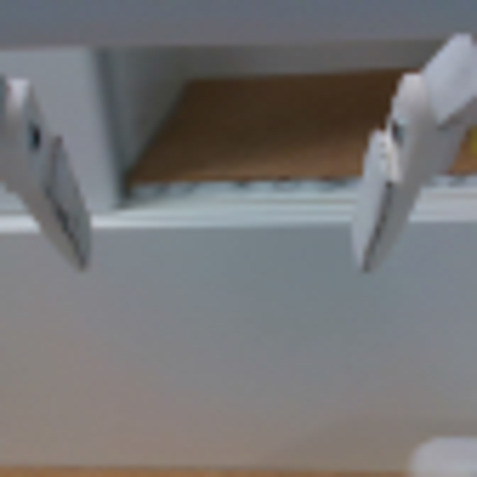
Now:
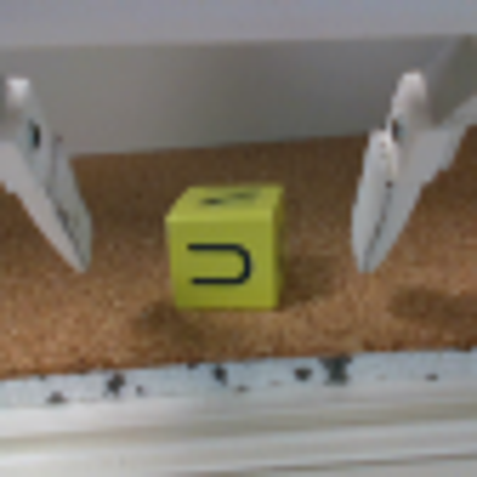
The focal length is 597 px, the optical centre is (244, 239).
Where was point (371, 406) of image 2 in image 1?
out of view
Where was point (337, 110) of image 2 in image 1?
out of view
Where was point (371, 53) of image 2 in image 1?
out of view
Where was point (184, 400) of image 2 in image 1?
[464, 198]
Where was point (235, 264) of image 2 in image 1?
out of view
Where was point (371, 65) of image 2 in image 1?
out of view
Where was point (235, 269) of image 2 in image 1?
out of view
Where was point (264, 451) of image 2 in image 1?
out of view
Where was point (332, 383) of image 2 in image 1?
out of view
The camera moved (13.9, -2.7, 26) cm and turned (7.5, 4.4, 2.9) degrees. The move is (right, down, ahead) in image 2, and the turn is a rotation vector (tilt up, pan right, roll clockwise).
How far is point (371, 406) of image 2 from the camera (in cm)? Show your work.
Match in image 1: out of view, so can't triangulate
Depth: about 16.7 cm
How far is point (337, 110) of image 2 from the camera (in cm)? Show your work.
Match in image 1: out of view, so can't triangulate
Depth: about 46.5 cm
